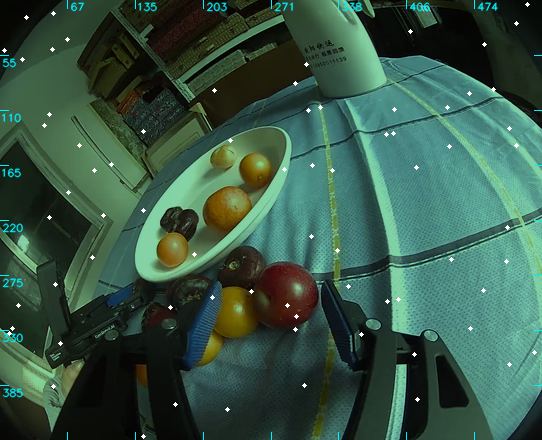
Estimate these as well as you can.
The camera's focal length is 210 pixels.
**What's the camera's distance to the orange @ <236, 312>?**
12.1 centimeters

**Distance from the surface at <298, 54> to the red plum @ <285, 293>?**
117.3 centimeters

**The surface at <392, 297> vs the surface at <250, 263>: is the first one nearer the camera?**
yes

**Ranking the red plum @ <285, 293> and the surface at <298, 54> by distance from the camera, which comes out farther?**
the surface at <298, 54>

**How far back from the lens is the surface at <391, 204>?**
13.8 centimeters

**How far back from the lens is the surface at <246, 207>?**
18.1 centimeters

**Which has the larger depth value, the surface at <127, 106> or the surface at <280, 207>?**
the surface at <127, 106>

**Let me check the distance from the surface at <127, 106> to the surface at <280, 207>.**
169.7 centimeters

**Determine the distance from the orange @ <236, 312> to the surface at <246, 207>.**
9.3 centimeters

